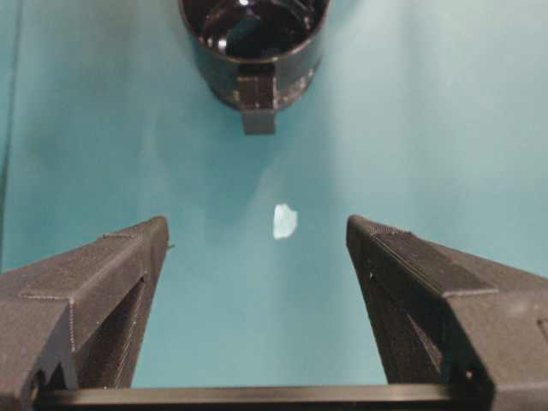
Input: please estimate depth for the glossy black cup holder at (254,38)
In cm, please. A rough figure will do.
Output: 30
Input: Please determine how far apart the point at (113,24) and the glossy black cup holder at (254,38) are. In cm, please. A rough figure will do.
Output: 9
Input: What's the z-distance of the point at (320,27) from the camera (cm)? A rough figure will do.
Output: 25
Input: distance camera the point at (424,234)
In cm, please. A rough figure will do.
Output: 29
Input: How much distance separates the camera from the point at (123,141) (cm)? A rough figure will do.
Output: 31
Input: If you stretched a string from the point at (186,239) straight to the point at (123,141), how long would it be (cm)? A rough figure will do.
Output: 7
Input: Depth ordering question: the point at (113,24) in front of the point at (227,345) relative to the camera? (yes/no)
Output: No
